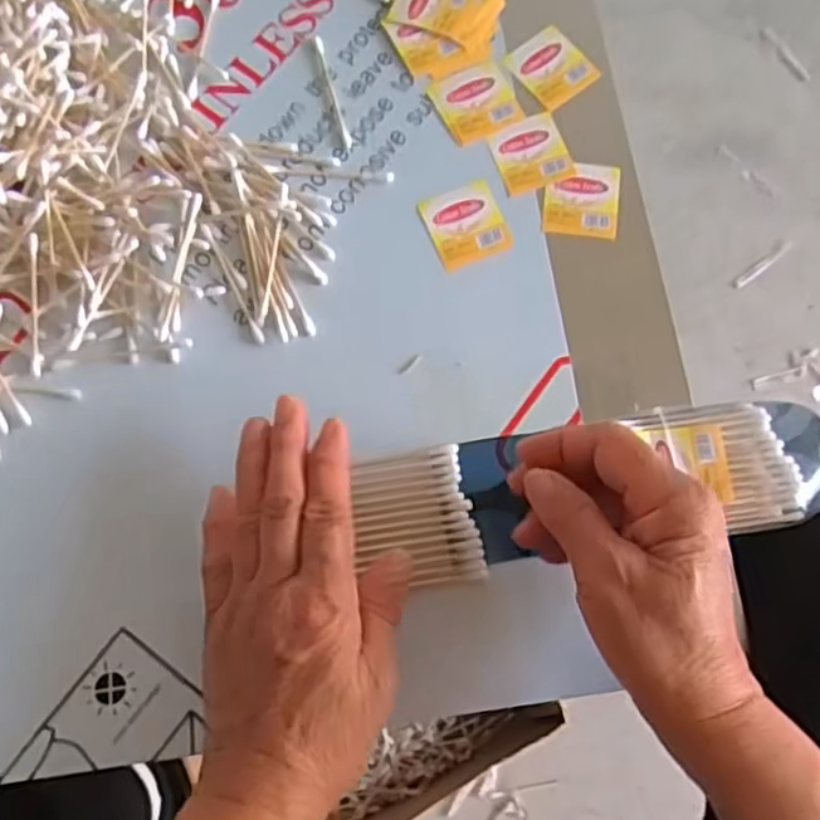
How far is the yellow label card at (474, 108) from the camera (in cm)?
45.3
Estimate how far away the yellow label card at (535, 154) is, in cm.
44.4
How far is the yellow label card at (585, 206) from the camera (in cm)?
43.7
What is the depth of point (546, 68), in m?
0.46
